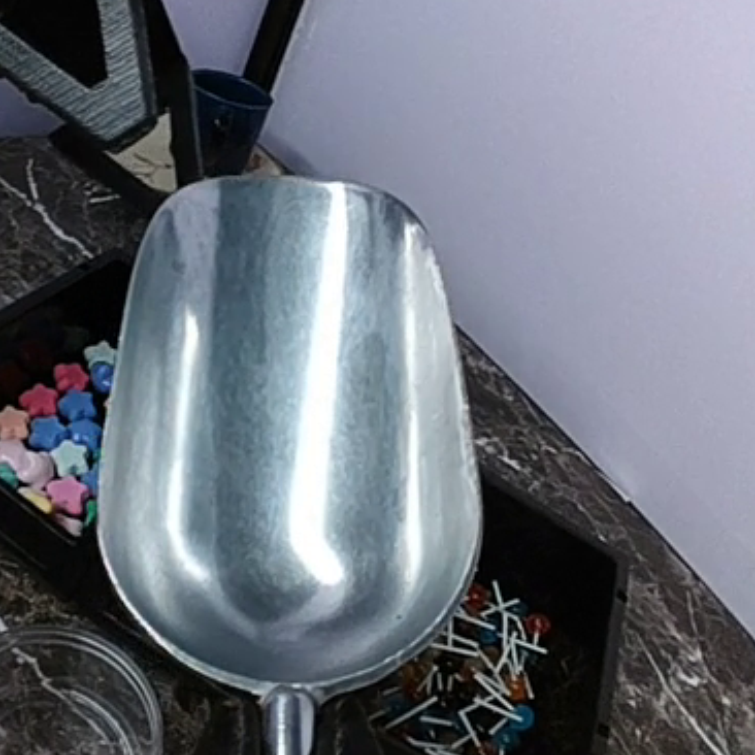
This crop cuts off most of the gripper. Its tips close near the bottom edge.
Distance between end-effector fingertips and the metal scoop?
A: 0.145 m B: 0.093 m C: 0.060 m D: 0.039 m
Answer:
D: 0.039 m
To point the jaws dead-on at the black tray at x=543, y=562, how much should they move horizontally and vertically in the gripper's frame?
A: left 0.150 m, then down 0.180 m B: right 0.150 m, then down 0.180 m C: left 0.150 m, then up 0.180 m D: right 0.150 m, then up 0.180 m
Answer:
B: right 0.150 m, then down 0.180 m
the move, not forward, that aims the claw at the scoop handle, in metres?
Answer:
right 0.000 m, then up 0.013 m
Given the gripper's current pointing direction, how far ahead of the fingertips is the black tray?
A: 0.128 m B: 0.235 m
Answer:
B: 0.235 m
